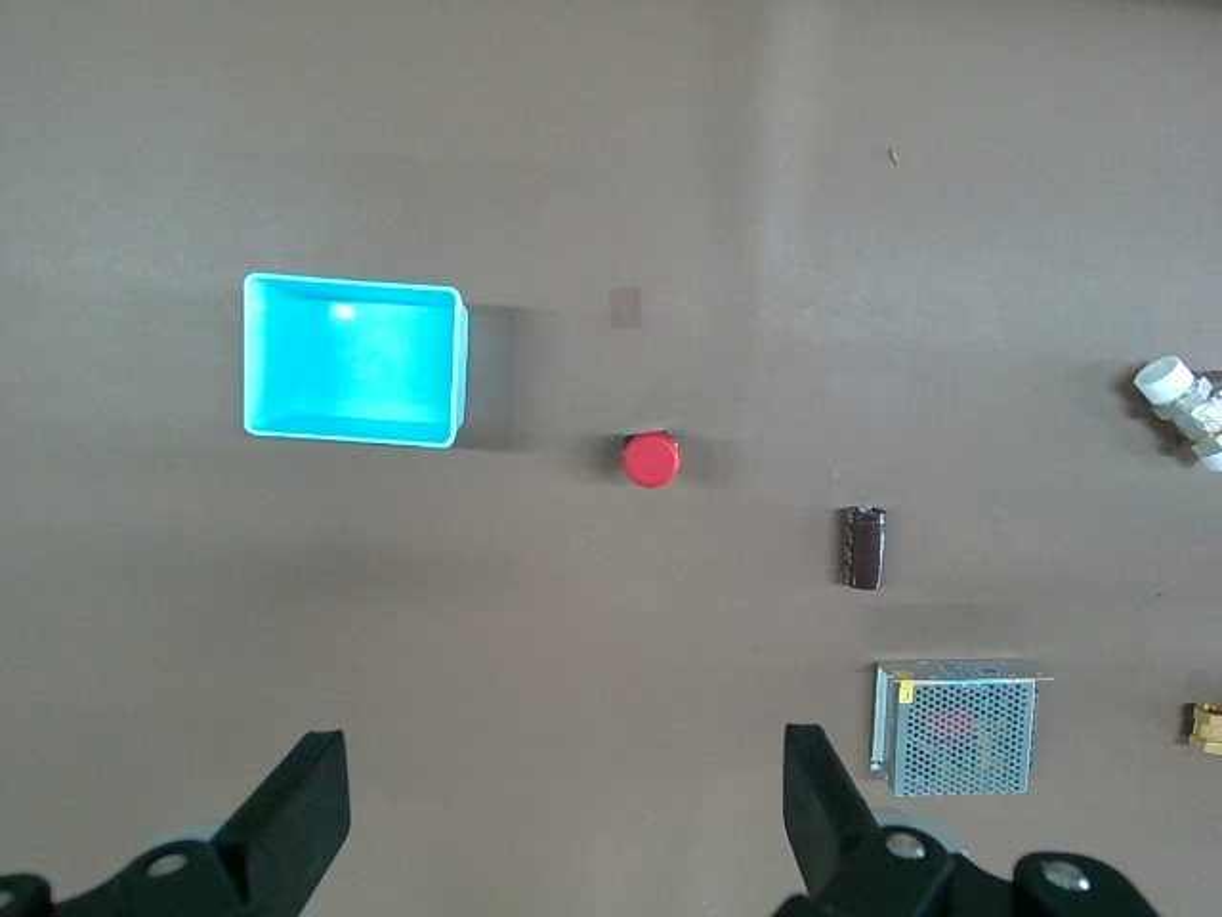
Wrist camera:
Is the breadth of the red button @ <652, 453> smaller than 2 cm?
No
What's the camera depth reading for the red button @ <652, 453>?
50.5 cm
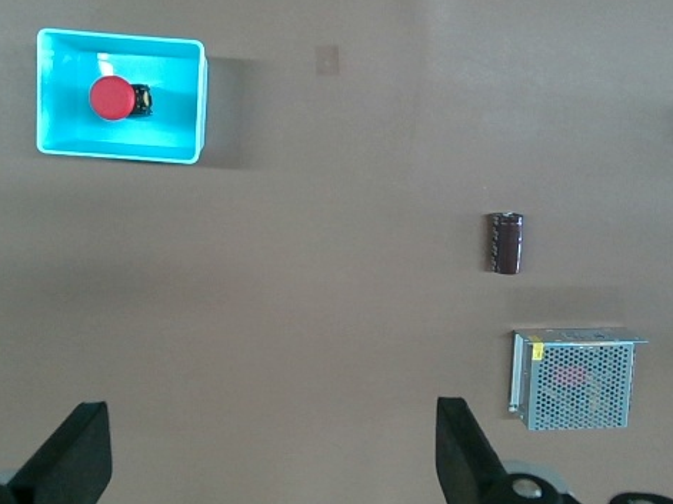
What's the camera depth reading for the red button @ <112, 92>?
47.6 cm
